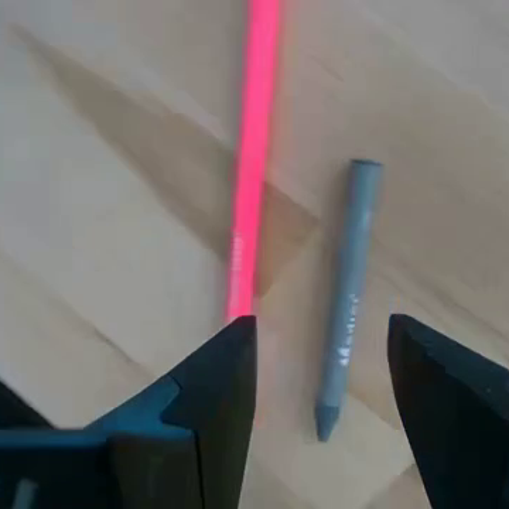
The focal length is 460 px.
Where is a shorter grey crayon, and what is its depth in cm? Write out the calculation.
Pixel: (347, 306)
Endpoints: (324, 442), (366, 160)
Size in the image = √((366 - 324)² + (442 - 160)²) = 285 px
Real size ≈ 9.0 cm
Distance = focal length · real size / size in the image = 460 · 9.0 / 285 = 14.5 cm
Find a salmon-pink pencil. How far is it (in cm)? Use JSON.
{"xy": [253, 156], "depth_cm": 13.2}
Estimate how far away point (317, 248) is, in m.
0.137
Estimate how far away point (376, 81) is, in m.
0.122
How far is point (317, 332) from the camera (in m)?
0.143
